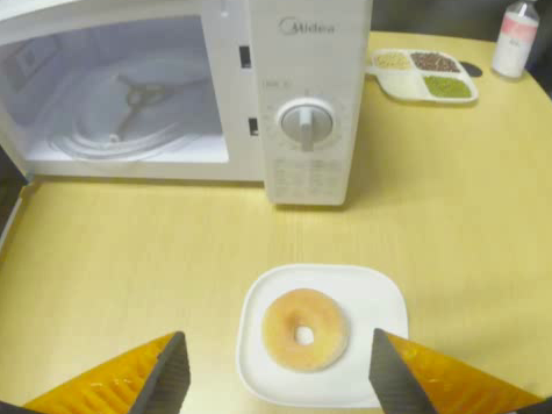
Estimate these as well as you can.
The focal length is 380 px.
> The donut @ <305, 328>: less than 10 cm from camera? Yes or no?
no
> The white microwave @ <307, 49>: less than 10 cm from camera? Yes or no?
no
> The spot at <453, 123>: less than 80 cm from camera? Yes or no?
yes
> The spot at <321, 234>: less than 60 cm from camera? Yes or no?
yes
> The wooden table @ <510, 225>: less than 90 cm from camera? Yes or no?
yes
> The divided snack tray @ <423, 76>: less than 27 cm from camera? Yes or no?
no
